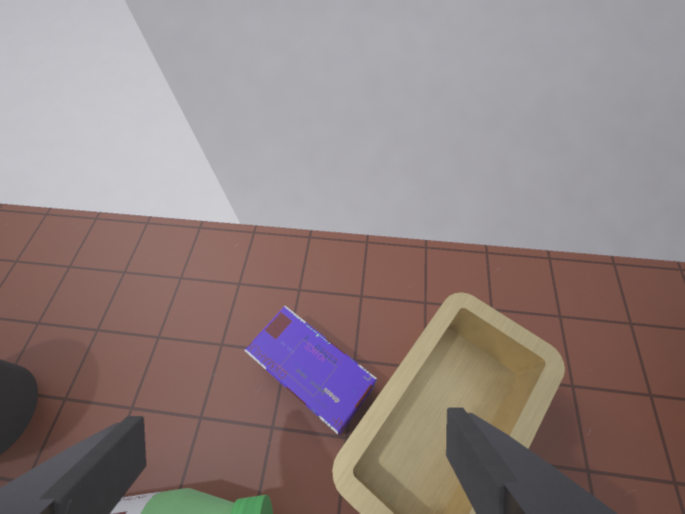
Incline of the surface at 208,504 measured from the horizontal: 66 degrees
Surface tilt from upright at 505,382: 90 degrees
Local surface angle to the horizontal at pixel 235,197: 90 degrees
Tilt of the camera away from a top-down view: 29 degrees
